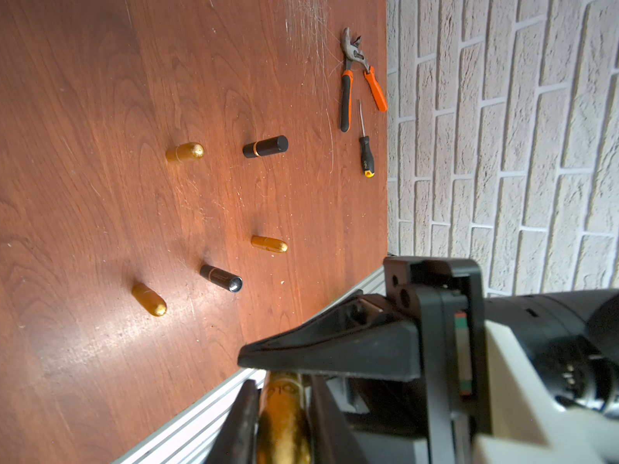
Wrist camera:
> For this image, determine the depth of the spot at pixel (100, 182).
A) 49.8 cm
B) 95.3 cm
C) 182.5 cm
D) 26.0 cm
D)
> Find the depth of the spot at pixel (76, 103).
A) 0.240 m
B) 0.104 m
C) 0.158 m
A)
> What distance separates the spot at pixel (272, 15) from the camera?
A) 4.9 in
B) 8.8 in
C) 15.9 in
C)
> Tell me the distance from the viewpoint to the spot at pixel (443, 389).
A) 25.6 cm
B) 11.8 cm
B)
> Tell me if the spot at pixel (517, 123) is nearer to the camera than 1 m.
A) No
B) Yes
B)
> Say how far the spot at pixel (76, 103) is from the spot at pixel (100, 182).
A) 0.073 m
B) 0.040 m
A)
